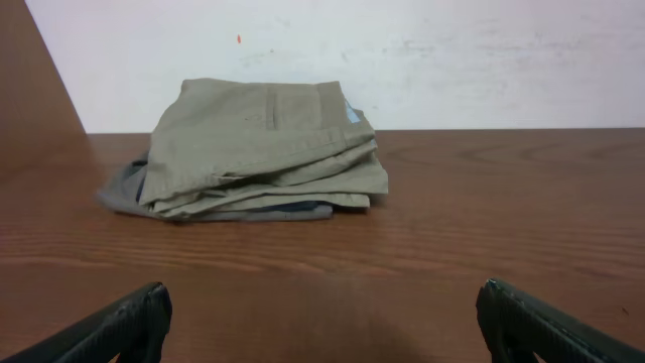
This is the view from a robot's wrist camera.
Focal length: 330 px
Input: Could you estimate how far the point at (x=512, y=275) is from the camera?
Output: 0.310 m
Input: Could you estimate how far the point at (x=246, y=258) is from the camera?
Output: 0.346 m
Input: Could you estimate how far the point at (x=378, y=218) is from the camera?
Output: 0.392 m
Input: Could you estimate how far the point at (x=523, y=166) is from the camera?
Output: 0.480 m
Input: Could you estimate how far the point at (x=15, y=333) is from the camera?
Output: 0.281 m
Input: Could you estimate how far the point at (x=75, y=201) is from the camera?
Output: 0.457 m
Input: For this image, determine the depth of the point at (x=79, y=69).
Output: 0.590 m
